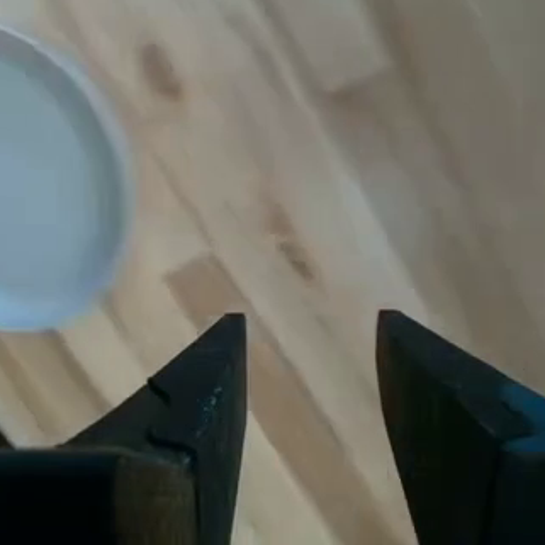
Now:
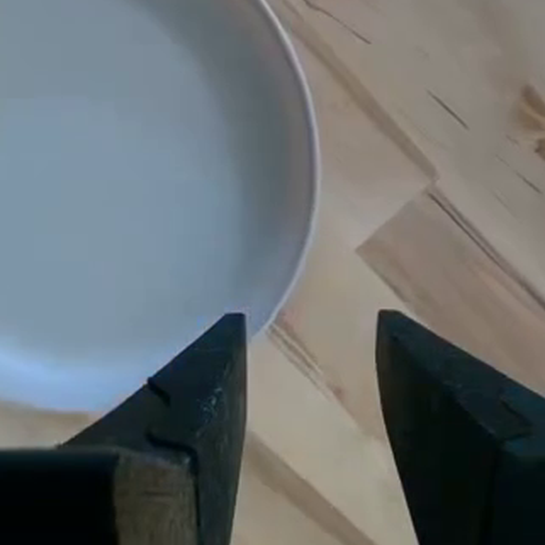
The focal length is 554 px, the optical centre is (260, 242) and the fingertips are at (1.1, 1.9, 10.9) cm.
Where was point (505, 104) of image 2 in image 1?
[262, 212]
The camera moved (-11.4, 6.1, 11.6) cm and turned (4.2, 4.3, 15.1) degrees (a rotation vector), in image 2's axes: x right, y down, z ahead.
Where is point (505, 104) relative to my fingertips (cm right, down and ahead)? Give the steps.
Same point in image 1: (262, 212)
Lens distortion: small
With the camera's turn undone = (262, 212) rotated by (-4.2, -4.3, -15.1) degrees = (218, 258)
Shift in x = 218 - 505 = -287 px
Pixels from centre = 218 - 260 = -42 px
Depth = (focal length * move right - pixels from centre * move ahead) / shift = (554 * (-11.4) - (-42) * 11.6) / (-287) = (-6315.6 - (-487.2)) / (-287) = -5828.4 / (-287) = 20.3 cm
Right of the camera = (x - centre x) * depth / focal length = (505 - 260) * 20.3 / 554 = 9.0 cm
Down from the camera = (y - centre y) * depth / focal length = (104 - 242) * 20.3 / 554 = -5.1 cm
Offset = (right, down, depth) - fingertips = (9.0, -5.1, 20.3) - (1.1, 1.9, 10.9) = (7.9, -7.0, 9.4) cm
Between the fingers? no
